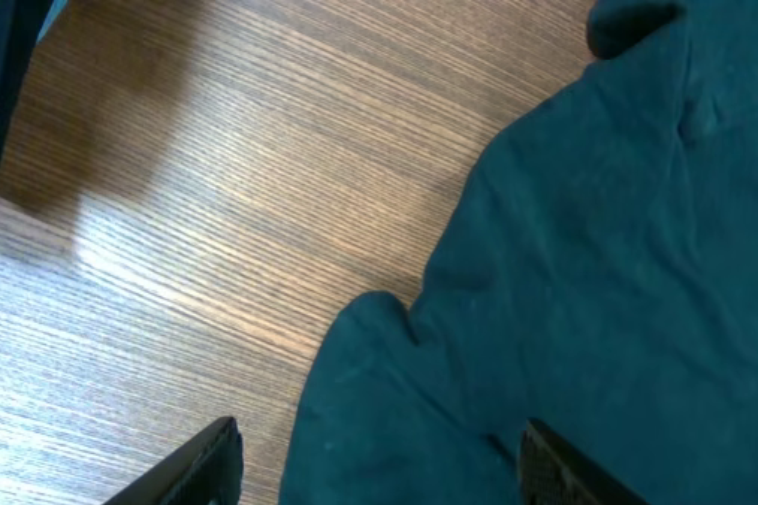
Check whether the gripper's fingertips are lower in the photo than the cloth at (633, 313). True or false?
True
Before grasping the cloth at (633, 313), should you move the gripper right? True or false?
True
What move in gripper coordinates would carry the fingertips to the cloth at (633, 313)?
13.2 cm right, 6.0 cm down, 14.8 cm forward
